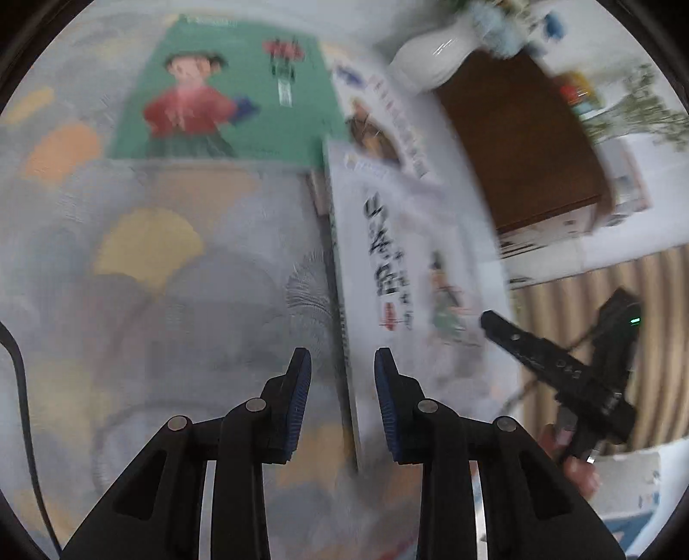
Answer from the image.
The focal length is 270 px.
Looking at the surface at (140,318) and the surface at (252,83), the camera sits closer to the surface at (140,318).
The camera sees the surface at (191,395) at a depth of 4.0 in.
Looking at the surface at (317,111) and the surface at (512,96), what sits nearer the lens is the surface at (317,111).
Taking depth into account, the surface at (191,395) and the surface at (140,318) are 1.7 in apart.
